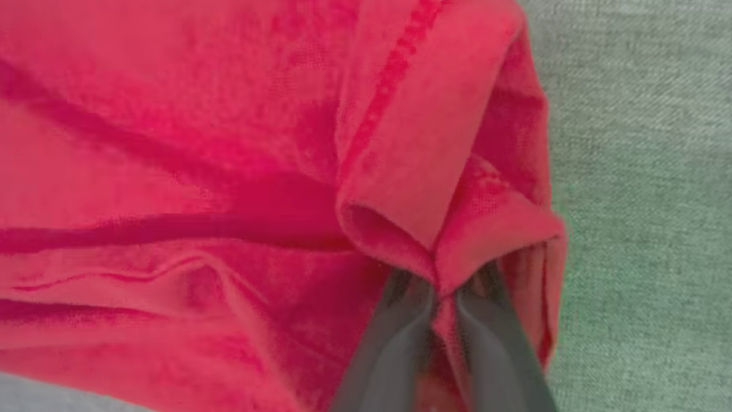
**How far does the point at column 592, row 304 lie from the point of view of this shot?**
3.9 inches.

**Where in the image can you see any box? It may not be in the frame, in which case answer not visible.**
not visible

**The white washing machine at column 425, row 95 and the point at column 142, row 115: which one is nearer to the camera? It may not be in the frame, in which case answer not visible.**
not visible

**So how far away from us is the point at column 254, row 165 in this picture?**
4.5 inches.

